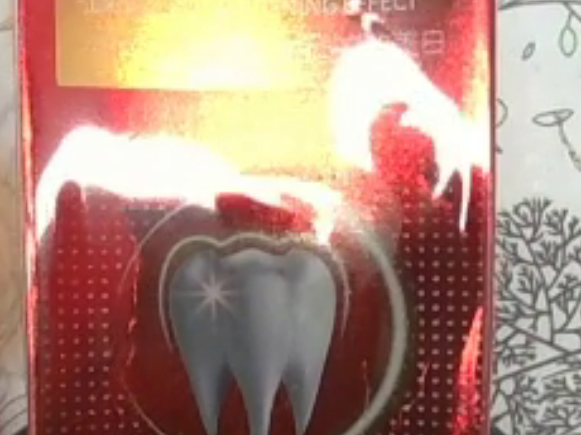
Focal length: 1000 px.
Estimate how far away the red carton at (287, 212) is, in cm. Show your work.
Physical span ≈ 5.1 cm
Edges: (31, 212), (491, 212)
Span in pixels = 491 − 31 = 460 px
Depth = focal length × physical span ÷ span in pixels = 1000 × 5.1 ÷ 460 = 11.1 cm
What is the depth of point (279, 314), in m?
0.111
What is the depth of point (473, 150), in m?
0.111
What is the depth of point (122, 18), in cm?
10.9
